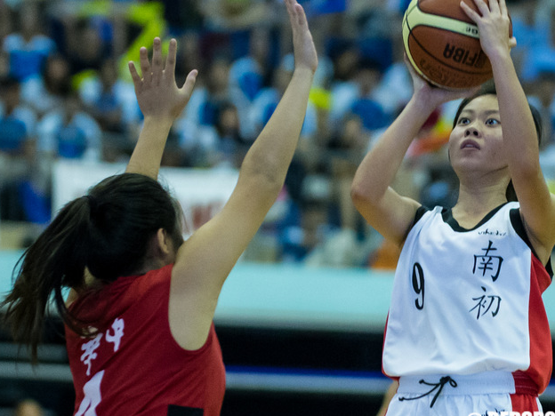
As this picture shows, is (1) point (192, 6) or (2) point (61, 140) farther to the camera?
(1) point (192, 6)

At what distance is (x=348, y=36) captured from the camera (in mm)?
22057

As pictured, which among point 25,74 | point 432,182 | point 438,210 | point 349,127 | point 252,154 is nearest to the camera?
point 252,154

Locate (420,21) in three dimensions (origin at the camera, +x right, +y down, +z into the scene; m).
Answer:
(0.54, -0.71, 5.99)

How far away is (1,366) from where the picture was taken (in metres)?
15.7

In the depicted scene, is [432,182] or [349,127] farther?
[349,127]

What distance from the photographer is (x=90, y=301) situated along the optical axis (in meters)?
4.99

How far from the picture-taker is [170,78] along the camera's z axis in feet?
19.7

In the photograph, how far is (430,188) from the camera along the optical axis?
14413mm

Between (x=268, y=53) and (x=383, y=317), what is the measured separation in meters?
7.15

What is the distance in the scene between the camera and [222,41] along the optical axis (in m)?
22.7

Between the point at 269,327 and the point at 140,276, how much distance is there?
34.5 ft

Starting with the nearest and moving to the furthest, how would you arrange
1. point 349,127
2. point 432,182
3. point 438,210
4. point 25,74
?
point 438,210 < point 432,182 < point 349,127 < point 25,74

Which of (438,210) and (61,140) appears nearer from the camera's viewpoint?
(438,210)

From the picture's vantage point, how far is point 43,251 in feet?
16.1

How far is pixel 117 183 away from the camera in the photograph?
507cm

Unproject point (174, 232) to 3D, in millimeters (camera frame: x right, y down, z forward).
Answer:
(-342, 81, 5244)

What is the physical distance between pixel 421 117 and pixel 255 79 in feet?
49.5

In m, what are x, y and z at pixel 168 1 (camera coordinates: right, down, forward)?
(-1.63, -3.09, 23.57)

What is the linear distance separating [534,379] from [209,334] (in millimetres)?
1122

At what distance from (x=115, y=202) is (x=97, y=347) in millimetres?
456

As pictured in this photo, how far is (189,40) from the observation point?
2204cm

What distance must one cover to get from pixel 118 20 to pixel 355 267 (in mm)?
8878
